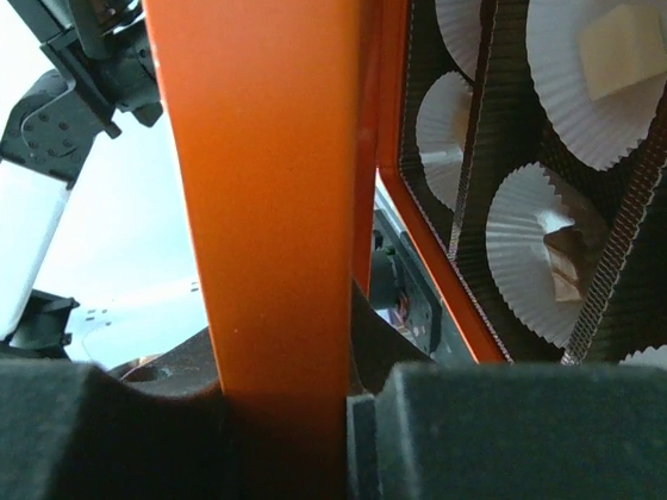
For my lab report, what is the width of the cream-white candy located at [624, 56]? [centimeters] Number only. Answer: 2.9
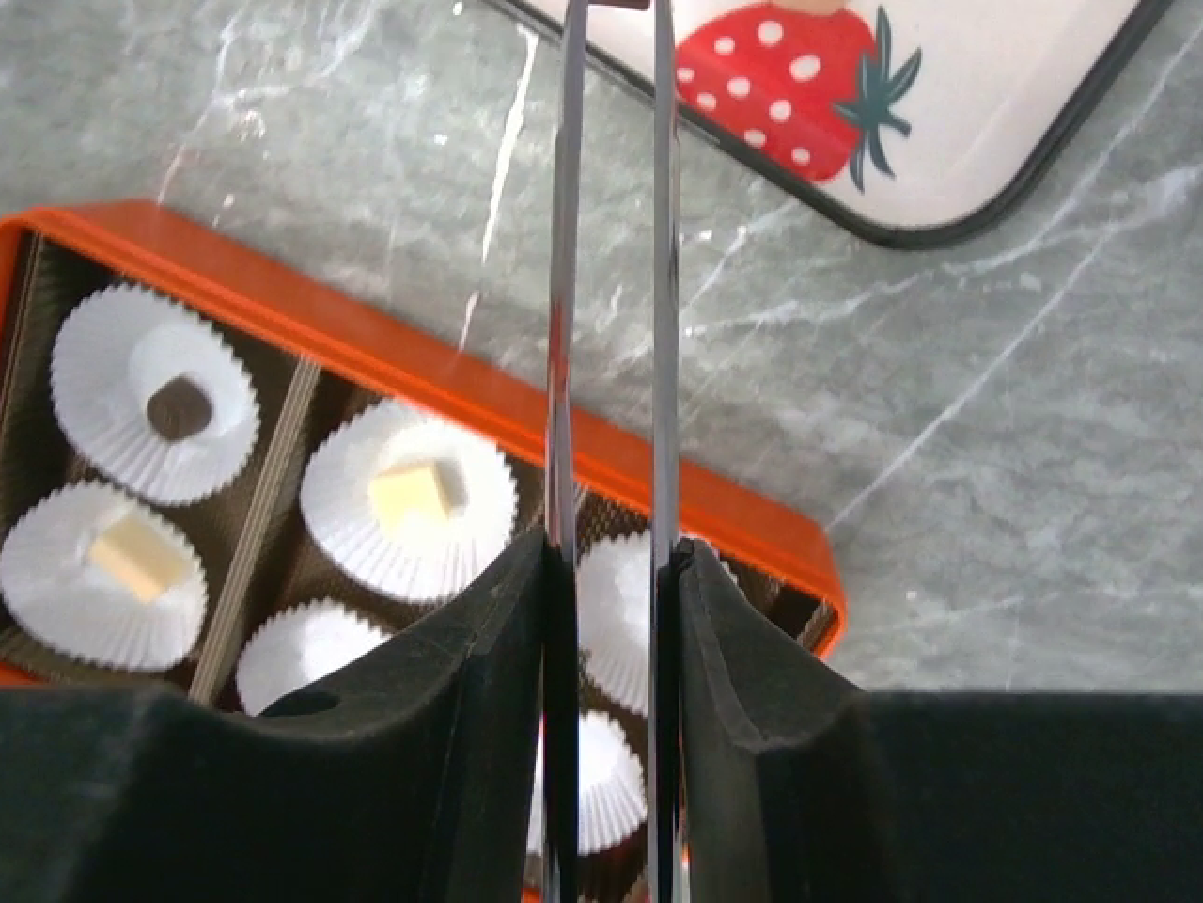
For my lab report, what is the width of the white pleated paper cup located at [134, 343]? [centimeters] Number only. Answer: 8.3
